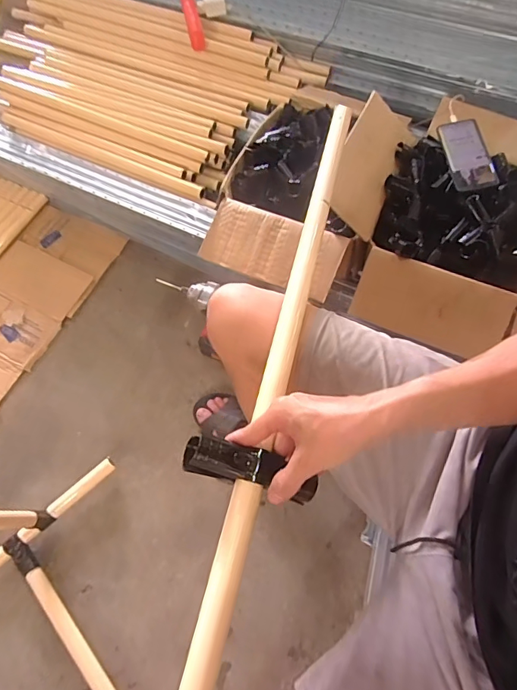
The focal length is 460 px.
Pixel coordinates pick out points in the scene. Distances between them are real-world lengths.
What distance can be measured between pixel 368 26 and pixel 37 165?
888 mm

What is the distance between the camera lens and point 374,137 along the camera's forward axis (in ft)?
2.848

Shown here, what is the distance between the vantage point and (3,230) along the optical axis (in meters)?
1.212

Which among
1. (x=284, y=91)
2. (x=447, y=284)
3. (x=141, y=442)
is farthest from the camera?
(x=284, y=91)

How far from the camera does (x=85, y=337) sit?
108.2 centimetres

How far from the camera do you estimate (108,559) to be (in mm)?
925

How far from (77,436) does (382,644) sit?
2.506ft

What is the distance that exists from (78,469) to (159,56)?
3.413ft

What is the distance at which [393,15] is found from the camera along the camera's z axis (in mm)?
1106

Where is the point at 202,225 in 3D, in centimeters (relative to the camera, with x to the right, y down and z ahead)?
(-12.1, -27.4, 102.8)

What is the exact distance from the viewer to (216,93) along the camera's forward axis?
1153 millimetres

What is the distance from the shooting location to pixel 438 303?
79.9cm

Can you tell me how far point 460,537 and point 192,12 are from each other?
4.193ft

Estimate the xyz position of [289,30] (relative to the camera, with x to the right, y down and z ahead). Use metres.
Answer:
(0.082, -0.803, 1.119)

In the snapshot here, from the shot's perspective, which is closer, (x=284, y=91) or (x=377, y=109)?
(x=377, y=109)

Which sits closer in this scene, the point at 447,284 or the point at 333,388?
the point at 333,388

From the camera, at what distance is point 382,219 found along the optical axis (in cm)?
85.6

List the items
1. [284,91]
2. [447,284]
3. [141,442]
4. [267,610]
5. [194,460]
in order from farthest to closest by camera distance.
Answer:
[284,91] → [141,442] → [267,610] → [447,284] → [194,460]

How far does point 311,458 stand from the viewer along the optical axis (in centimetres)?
39.7

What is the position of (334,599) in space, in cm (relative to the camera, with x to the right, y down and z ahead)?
(14.3, 45.8, 86.0)

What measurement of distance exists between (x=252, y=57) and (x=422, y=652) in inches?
49.76

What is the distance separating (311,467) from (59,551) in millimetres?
743

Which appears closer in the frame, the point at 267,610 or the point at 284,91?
the point at 267,610
